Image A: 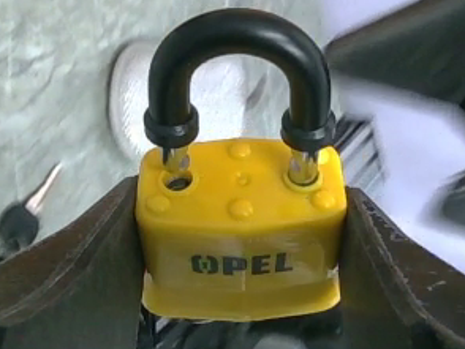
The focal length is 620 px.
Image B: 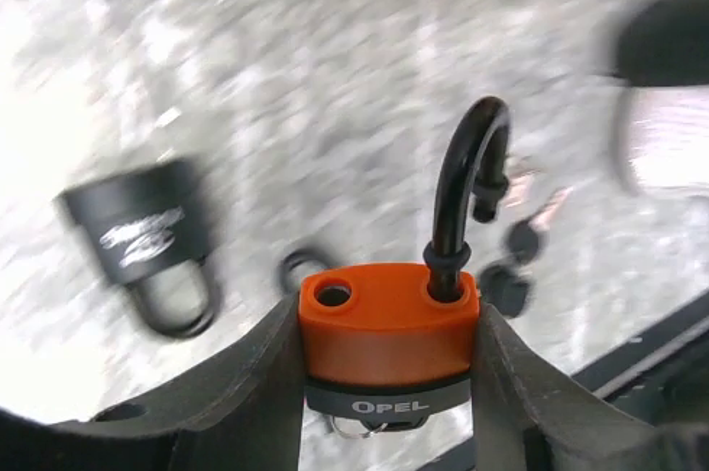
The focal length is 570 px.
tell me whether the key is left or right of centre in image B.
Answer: Right.
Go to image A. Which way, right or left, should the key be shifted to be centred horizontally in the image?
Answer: Right.
